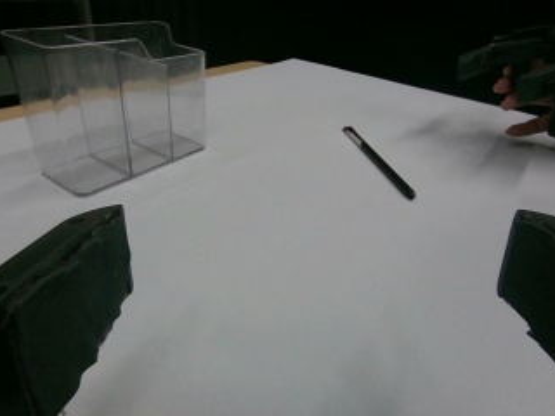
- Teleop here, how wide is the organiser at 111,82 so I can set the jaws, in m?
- Roughly 0.132 m.
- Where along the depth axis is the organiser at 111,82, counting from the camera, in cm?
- Roughly 25.2 cm.
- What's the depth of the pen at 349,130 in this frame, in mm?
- Roughly 420 mm.
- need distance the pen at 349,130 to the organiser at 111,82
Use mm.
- Roughly 254 mm.
